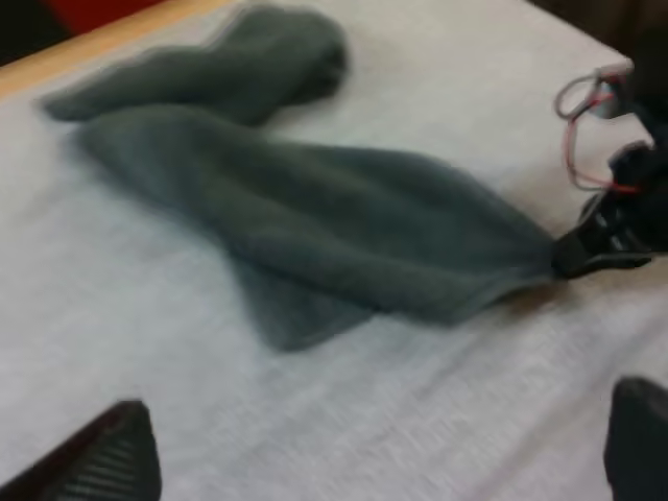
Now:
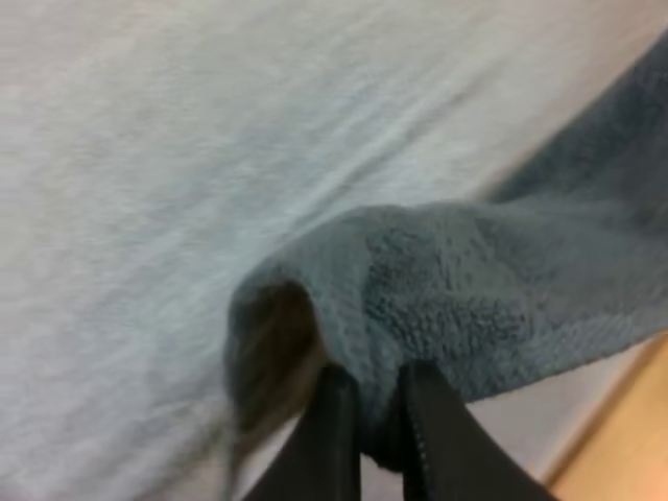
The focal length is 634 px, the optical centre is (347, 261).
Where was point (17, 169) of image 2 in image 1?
[168, 296]
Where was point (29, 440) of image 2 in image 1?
out of view
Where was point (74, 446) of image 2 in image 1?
out of view
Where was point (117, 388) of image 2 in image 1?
out of view
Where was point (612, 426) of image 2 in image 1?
out of view
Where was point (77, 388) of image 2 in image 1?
out of view
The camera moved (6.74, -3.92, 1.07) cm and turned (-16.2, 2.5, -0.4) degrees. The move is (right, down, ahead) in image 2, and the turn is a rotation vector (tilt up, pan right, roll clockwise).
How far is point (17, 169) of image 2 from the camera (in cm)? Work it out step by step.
Match in image 1: (168, 296)
Lens distortion: small
Without the rotation = (168, 296) rotated by (16.2, -2.5, 0.4) degrees = (133, 112)
Disparity in x = 133 - 17 = 116 px
Pixels from centre = 133 - 347 = -214 px
Depth = (focal length · move right - pixels from centre · move ahead) / disparity = (634 · 6.74 - (-214) · 1.07) / 116 = (4273.16 - (-228.98)) / 116 = 4502.14 / 116 = 38.8 cm
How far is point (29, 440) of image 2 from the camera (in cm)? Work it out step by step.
Match in image 1: out of view, so can't triangulate
Depth ≈ 35.3 cm
